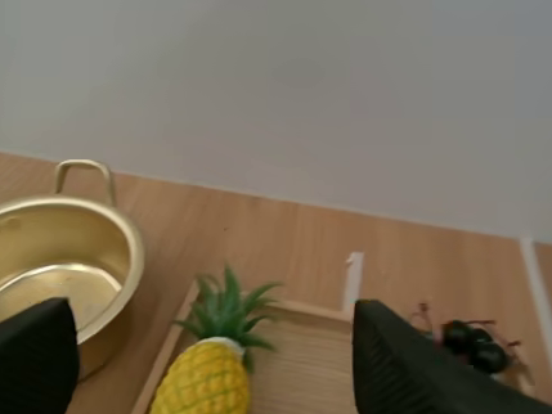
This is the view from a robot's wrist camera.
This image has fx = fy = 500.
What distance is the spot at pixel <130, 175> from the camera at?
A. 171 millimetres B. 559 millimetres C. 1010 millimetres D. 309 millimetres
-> B
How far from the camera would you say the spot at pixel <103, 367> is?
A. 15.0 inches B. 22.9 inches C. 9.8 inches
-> A
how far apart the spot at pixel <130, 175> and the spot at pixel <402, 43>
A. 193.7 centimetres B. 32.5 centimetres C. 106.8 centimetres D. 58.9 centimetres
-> B
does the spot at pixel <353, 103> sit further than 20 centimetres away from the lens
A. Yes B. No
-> A
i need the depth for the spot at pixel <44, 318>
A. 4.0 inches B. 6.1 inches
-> A
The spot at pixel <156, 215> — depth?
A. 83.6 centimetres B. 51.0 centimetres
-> B
